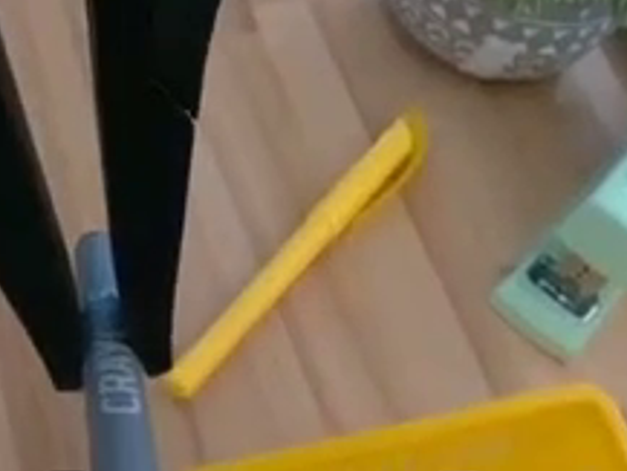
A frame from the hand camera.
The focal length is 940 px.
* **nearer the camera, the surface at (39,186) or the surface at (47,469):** The surface at (39,186).
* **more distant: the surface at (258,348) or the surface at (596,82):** The surface at (596,82).
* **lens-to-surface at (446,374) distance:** 29.4cm.
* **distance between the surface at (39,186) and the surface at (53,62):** 22.1cm.
